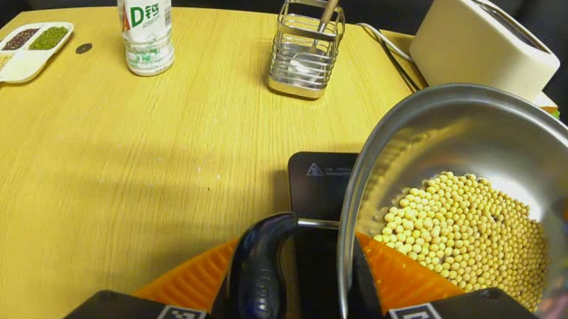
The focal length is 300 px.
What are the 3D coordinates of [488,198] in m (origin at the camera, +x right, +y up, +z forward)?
(0.174, -0.048, 0.205)

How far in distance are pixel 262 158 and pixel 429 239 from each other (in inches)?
6.81

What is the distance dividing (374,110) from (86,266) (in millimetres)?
371

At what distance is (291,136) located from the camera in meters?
0.307

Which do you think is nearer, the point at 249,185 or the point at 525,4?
the point at 249,185

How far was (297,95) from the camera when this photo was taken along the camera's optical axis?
347mm

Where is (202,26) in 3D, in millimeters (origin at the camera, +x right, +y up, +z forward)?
(-139, 241, 415)

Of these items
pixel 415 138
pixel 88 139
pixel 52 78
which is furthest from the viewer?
pixel 52 78

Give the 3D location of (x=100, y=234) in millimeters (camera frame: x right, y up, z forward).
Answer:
(-157, -82, 208)

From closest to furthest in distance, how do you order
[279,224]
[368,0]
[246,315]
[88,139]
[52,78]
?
[246,315] < [279,224] < [88,139] < [52,78] < [368,0]

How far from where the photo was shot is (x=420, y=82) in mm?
409

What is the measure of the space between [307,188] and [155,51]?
25.8cm

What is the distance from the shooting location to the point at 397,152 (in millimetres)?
181

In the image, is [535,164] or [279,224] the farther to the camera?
[535,164]

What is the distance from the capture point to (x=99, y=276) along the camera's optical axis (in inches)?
7.27

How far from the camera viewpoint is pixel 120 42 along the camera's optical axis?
0.360 metres

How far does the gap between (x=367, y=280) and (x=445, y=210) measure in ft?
0.443

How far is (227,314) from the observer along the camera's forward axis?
85 mm

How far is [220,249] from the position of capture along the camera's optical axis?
0.126m

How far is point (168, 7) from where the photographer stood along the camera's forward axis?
27.1 centimetres

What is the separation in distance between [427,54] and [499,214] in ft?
1.030

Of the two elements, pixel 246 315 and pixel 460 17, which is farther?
pixel 460 17

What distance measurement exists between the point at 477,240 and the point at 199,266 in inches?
7.73
